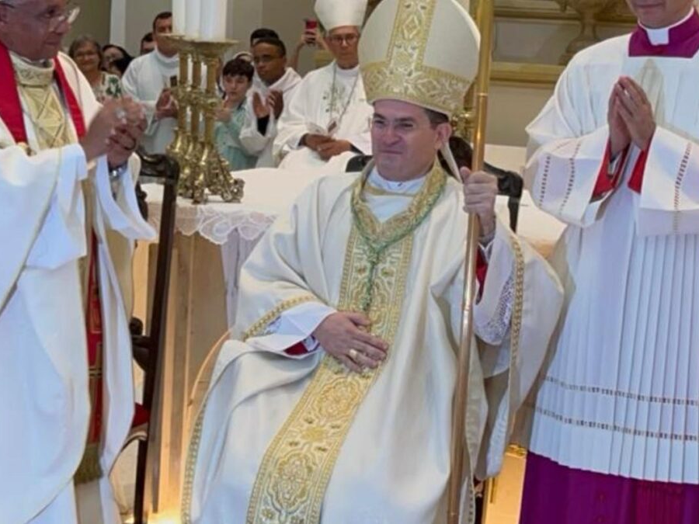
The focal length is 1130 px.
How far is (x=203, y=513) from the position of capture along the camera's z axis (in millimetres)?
2585

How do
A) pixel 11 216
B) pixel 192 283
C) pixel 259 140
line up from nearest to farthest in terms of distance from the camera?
pixel 11 216, pixel 192 283, pixel 259 140

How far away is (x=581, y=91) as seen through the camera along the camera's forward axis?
9.05 ft

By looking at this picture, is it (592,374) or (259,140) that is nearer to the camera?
(592,374)

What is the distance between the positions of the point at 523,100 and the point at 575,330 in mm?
3308

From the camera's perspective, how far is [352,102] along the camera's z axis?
5180 mm

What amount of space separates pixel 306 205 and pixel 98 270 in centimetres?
54

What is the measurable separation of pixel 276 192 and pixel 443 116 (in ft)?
3.99

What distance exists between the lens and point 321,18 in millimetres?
5061

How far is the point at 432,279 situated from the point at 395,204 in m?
0.22

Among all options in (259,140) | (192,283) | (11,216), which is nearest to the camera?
(11,216)

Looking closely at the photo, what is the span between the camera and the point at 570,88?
9.12 feet

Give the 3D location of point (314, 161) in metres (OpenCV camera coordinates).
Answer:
(-0.14, -0.42, 4.74)

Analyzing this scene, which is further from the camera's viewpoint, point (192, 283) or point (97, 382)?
point (192, 283)

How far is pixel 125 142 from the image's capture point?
2608 mm

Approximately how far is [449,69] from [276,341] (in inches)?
30.3

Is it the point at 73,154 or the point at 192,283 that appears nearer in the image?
the point at 73,154

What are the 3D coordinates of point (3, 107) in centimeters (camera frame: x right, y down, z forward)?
(-76, -34, 250)

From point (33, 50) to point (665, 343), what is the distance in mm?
1588

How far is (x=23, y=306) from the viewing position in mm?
2543

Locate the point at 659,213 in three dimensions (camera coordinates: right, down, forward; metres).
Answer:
(0.69, -0.11, 2.49)

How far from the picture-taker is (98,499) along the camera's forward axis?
2.85 meters

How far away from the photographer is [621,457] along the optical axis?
2618 mm
